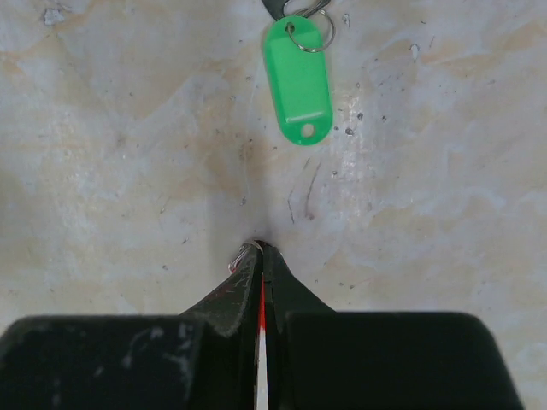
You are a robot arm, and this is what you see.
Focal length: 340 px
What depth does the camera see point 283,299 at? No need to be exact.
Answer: Depth: 9 centimeters.
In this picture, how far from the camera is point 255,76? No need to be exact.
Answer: Its depth is about 13 centimeters.
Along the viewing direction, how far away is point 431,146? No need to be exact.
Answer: Roughly 14 centimeters from the viewpoint.
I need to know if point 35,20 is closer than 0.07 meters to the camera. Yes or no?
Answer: No.
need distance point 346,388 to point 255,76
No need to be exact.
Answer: roughly 12 centimeters
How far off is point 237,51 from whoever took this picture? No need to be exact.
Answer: Maybe 13 centimeters.
